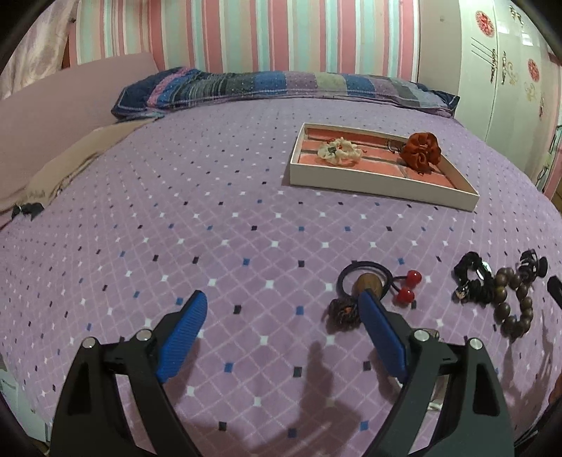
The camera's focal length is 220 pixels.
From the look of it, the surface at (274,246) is 22.2 centimeters from the camera.
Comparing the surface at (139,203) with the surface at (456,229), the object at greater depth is the surface at (139,203).
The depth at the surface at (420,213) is 25.8 centimeters.
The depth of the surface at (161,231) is 24.2 centimeters.
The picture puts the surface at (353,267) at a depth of 19.7 centimeters.
